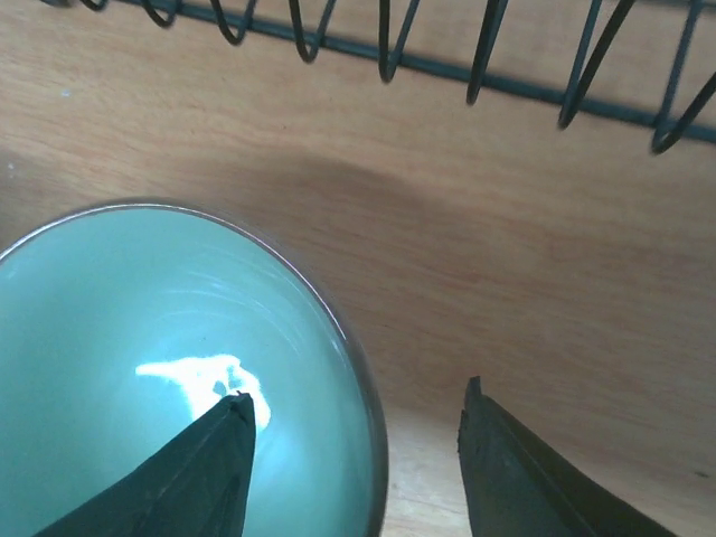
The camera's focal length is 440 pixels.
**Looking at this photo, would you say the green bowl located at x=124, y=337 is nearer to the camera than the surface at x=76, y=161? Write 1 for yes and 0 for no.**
1

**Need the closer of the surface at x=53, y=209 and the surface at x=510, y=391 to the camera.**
The surface at x=510, y=391.

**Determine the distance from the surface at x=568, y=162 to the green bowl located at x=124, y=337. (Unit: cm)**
15.5 cm.

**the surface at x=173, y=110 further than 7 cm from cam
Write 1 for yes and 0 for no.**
1

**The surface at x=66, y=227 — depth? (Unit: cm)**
10.7 cm.

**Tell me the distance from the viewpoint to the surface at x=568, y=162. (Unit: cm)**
14.9 cm.

